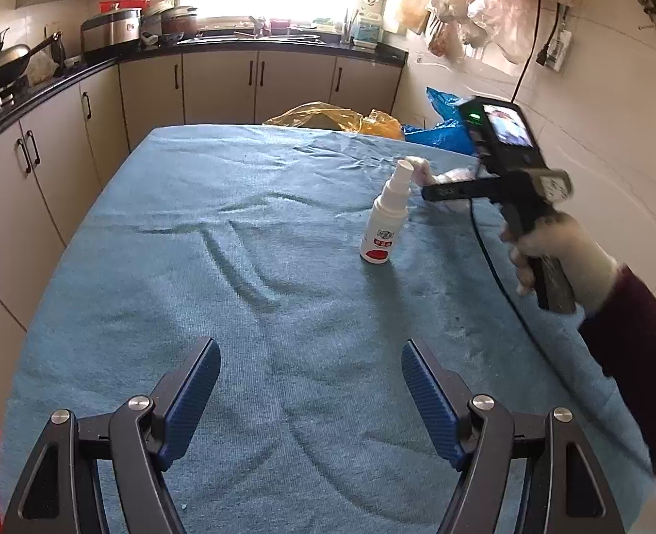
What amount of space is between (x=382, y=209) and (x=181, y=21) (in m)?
1.777

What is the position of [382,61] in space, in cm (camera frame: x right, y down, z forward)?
(28.1, -100.8, 120.2)

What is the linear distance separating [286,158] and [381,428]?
0.347m

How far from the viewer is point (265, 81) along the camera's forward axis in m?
1.205

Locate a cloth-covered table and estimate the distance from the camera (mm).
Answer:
(235, 279), 235 mm

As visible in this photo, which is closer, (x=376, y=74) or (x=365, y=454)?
(x=365, y=454)

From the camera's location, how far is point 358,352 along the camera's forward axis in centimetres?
21.1

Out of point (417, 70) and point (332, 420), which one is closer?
point (332, 420)

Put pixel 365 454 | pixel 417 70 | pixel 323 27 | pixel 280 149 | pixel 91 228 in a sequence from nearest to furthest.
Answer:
pixel 365 454 → pixel 91 228 → pixel 280 149 → pixel 417 70 → pixel 323 27

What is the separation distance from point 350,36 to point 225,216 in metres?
1.790

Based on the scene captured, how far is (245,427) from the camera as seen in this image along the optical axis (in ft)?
0.519

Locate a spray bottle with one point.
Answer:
[386, 219]

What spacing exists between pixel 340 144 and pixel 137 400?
1.498ft

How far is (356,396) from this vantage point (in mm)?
187

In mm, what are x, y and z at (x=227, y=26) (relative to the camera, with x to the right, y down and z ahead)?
(-591, -1474, 1309)

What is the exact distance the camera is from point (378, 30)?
135.3 centimetres

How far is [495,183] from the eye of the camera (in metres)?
0.223

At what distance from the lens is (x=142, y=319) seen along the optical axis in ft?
0.626

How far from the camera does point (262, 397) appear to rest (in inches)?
6.88
